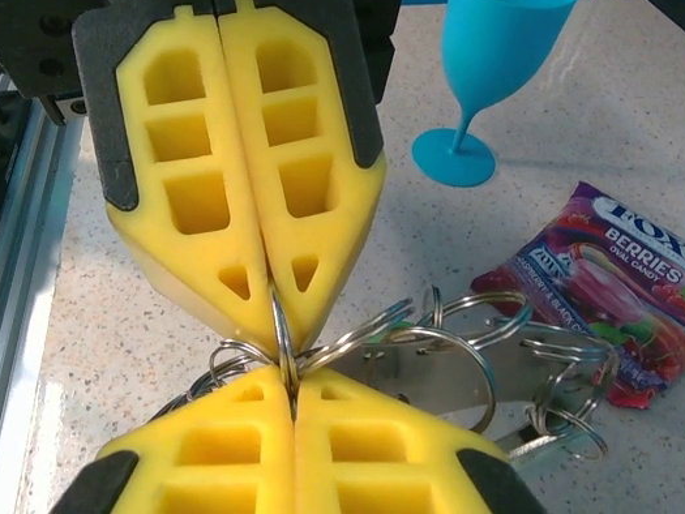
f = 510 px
Operator: If the gripper was sweeping rightward in the camera view to line up with the glossy purple snack packet at (617, 279) and stopped now, which describes its error, stopped short or overshot?
Options: stopped short | overshot
Robot: stopped short
Operator: To put the glossy purple snack packet at (617, 279) on the opposite side of the blue plastic goblet at (501, 30) in the camera's view, should it be moved right or left?
Options: left | right
Robot: left
Operator: From which side should air be blown at the blue plastic goblet at (501, 30) to move it toward the photo's middle, right or left?
Options: left | right
Robot: right
